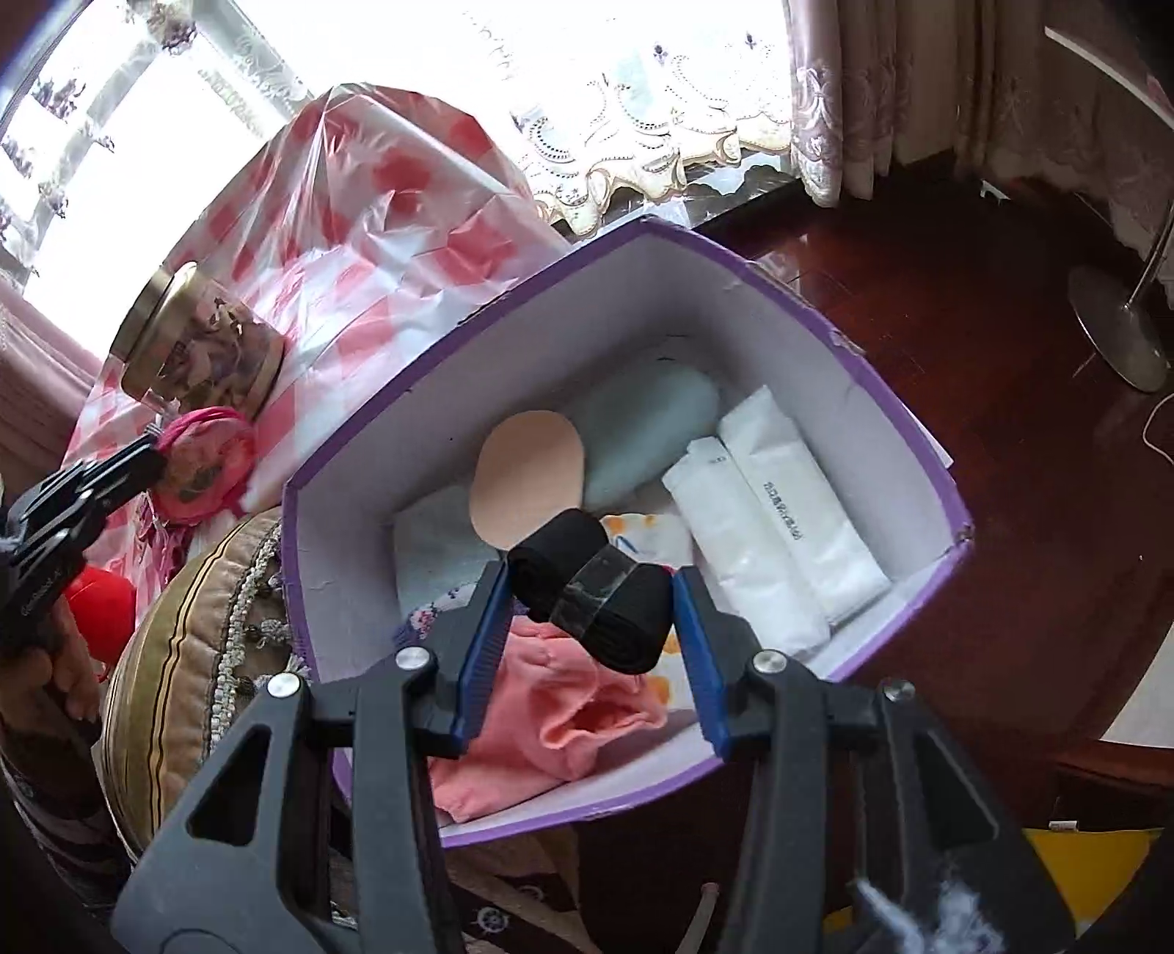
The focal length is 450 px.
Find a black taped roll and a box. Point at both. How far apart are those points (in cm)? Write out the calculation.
Black taped roll: at (556, 551), depth: about 11.7 cm
Box: at (654, 286), depth: about 25.3 cm
Difference in the image plane: about 13.8 cm
Depth difference = 25.3 - 11.7 = 13.6 cm
Total distance = sqrt(difference in the image plane^2 + depth difference^2) = sqrt(13.8^2 + 13.6^2) = 19.4 cm
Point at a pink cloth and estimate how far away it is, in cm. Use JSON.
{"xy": [556, 707], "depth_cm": 20.4}
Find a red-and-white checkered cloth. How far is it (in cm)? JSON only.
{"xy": [381, 216], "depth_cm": 30.3}
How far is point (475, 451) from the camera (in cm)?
30.4
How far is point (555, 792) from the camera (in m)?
0.19
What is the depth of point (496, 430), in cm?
29.9
